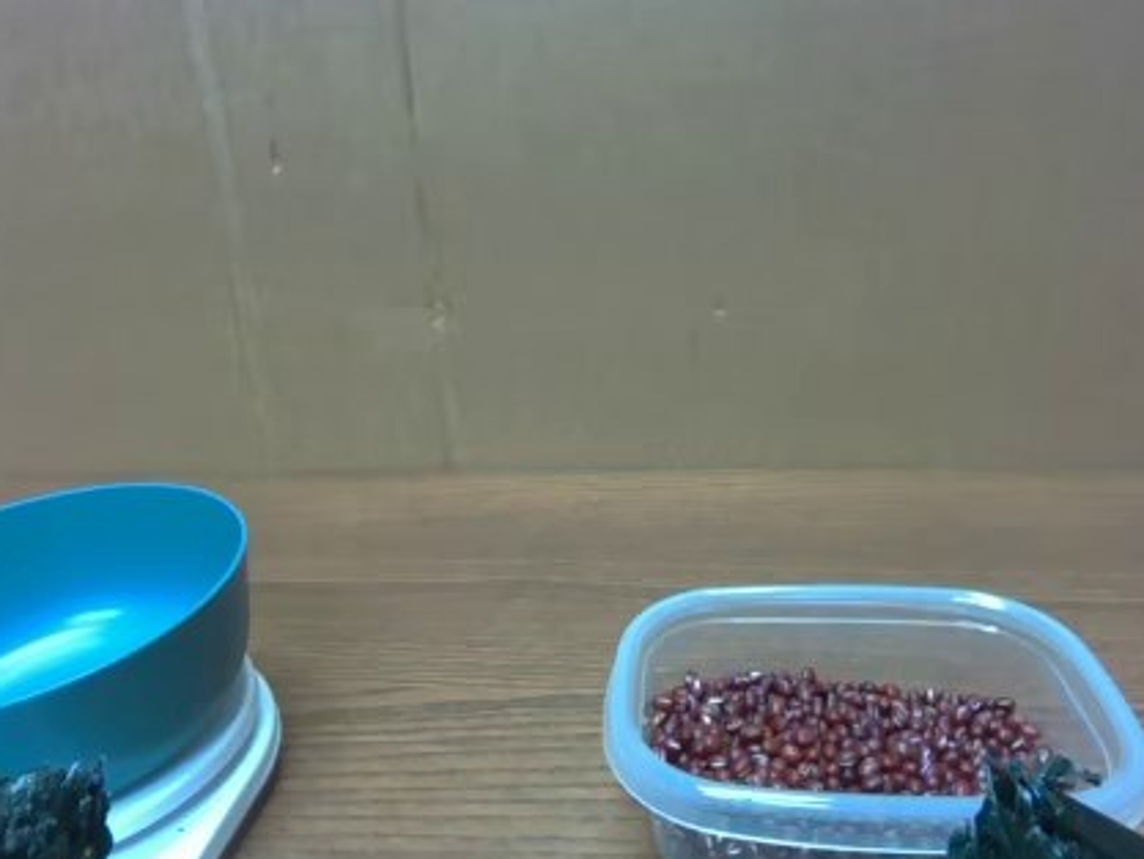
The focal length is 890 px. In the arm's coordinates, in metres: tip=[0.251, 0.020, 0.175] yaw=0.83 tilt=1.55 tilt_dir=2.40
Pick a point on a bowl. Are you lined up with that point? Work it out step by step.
Bowl: pixel (9, 646)
Where the gripper would land if lowered straight down: below the image
Gap right in the image ≈ -0.249 m
Gap up in the image ≈ 0.252 m
Image right, in the arm's axes = (cos(yaw), sin(yaw)) = (cos(0.83), sin(0.83)) = (0.675, 0.738)
Image up, in the arm's axes = (-sin(yaw), cos(yaw)) = (-0.738, 0.675)
Move = gap right · image right + gap up · image up = -0.249 · (0.675, 0.738) + 0.252 · (-0.738, 0.675) = (-0.354, -0.014) m
Target = tip + move = (0.251, 0.020) + (-0.354, -0.014) = (-0.103, 0.006) m
Length of the move = √((-0.354)² + (-0.014)²) = 0.354 m
Lined up (within 0.02 m)? 0.354 ≥ 0.02, so no
